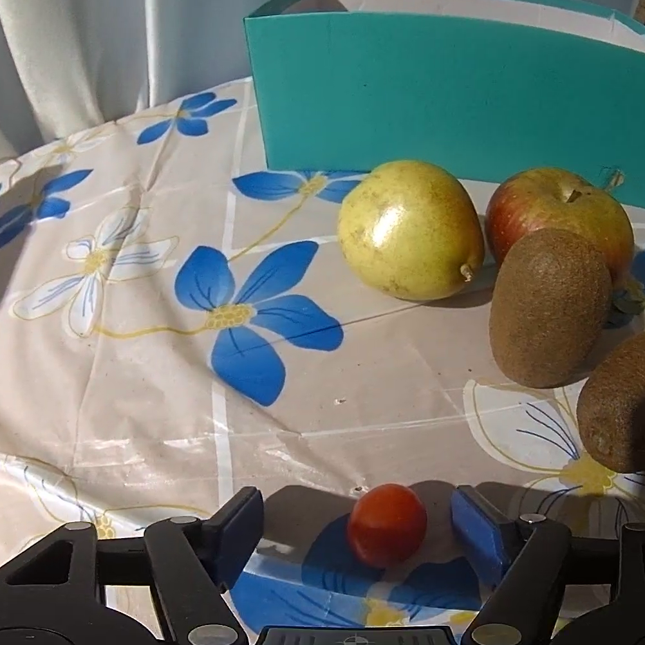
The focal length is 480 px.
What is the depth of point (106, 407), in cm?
19.2
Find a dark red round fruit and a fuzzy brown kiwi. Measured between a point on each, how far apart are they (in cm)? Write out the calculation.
Dark red round fruit: at (386, 526), depth ≈ 14.2 cm
Fuzzy brown kiwi: at (551, 297), depth ≈ 14.7 cm
Gap across the image ≈ 9.0 cm
Depth gap = 14.7 − 14.2 = 0.5 cm
Straight-line distance = √(gap across the image² + depth gap²) = √(9.0² + 0.5²) = 9.0 cm
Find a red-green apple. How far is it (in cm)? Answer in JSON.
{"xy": [540, 197], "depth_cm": 17.7}
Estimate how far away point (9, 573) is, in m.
0.066
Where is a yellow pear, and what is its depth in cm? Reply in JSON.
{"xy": [411, 239], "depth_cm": 18.4}
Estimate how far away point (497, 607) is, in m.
0.067
